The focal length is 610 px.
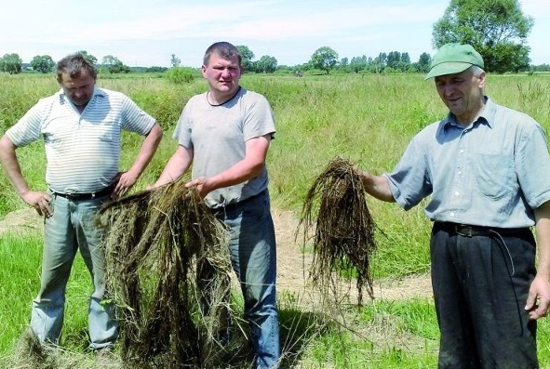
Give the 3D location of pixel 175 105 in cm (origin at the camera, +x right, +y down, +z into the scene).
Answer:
(-233, -185, 1426)

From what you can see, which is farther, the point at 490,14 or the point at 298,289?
the point at 490,14

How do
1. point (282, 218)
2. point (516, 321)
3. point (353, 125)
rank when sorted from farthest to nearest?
point (353, 125) > point (282, 218) > point (516, 321)

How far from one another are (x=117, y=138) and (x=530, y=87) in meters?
9.96

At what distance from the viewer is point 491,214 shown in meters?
2.71

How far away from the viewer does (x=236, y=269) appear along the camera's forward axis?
149 inches

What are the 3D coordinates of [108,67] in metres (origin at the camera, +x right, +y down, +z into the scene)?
(-6.51, -4.58, 23.80)

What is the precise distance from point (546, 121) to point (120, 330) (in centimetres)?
801

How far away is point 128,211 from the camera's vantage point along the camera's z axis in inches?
136

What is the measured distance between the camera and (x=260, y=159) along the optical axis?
3.48 metres

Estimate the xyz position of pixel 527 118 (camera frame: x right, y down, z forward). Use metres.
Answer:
(1.11, -0.29, 2.68)

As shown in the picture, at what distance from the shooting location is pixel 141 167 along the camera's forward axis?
423 centimetres

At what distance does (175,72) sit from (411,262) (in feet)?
61.8

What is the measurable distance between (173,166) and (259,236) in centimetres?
69

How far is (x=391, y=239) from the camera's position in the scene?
6491mm

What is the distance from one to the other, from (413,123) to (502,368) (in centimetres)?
880

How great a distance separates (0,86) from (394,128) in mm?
9015

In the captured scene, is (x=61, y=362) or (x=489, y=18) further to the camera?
(x=489, y=18)

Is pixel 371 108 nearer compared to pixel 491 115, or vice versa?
pixel 491 115

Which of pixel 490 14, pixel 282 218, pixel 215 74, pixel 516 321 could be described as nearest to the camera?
pixel 516 321

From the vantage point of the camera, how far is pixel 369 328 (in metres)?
4.65

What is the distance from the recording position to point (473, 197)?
2.76 metres

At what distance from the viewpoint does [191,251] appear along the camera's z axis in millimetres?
3448
